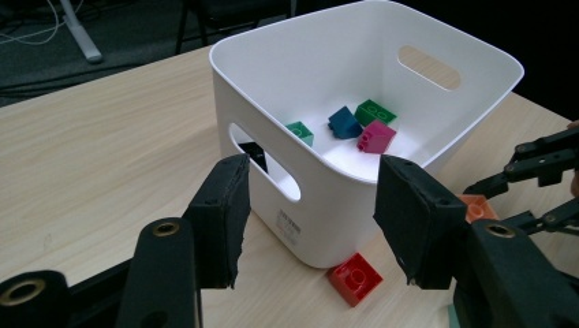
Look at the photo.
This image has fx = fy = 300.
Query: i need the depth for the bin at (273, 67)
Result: 11.8 in.
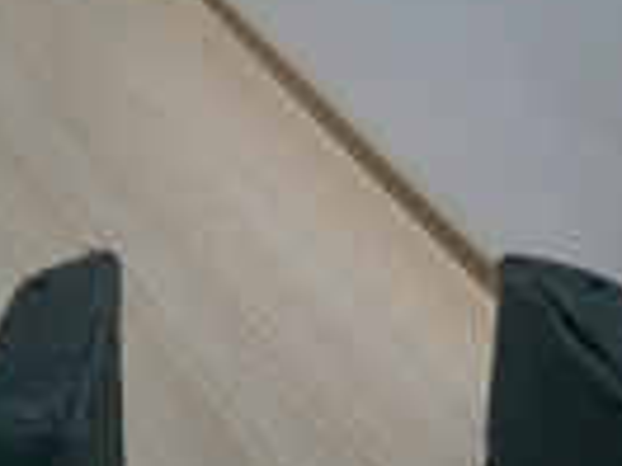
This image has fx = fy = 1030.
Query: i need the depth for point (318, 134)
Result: 8.7 in.
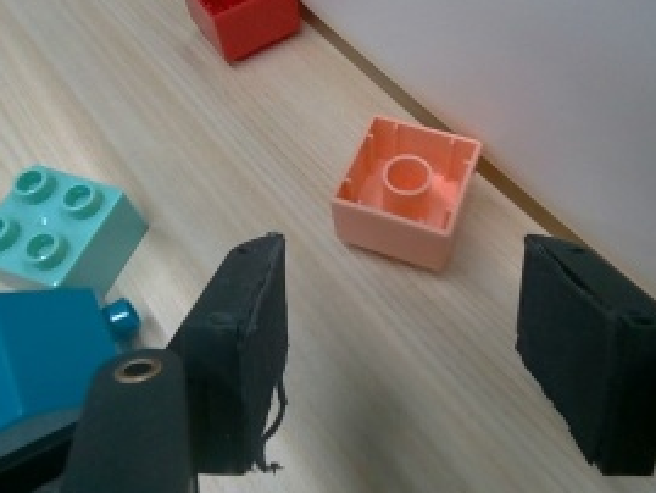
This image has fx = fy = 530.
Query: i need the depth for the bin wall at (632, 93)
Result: 3.8 in.
